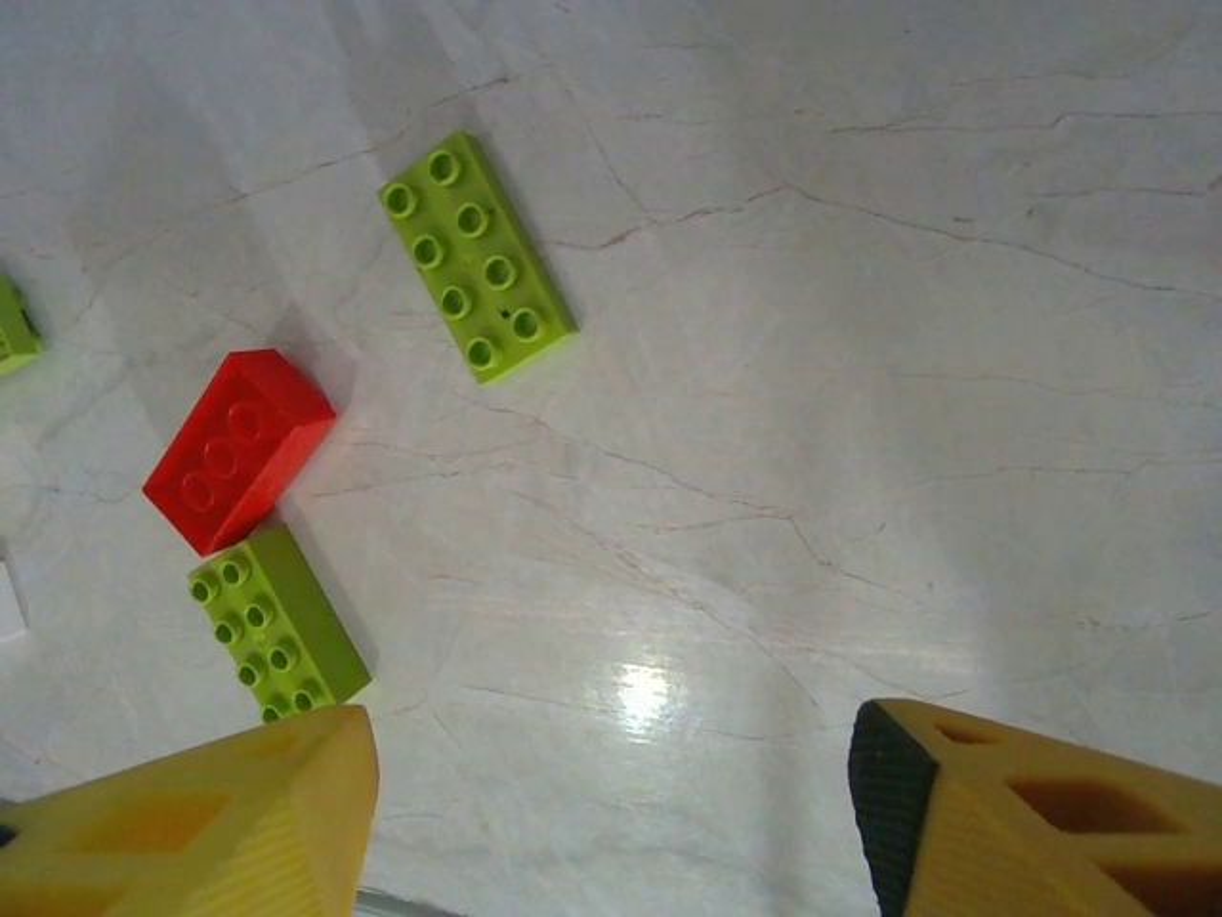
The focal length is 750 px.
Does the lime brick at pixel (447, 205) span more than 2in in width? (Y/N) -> N
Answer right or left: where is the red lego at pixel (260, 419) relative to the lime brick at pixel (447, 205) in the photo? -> Left
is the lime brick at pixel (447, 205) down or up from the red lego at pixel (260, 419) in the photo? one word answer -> Up
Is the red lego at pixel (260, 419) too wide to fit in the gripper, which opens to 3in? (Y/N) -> N
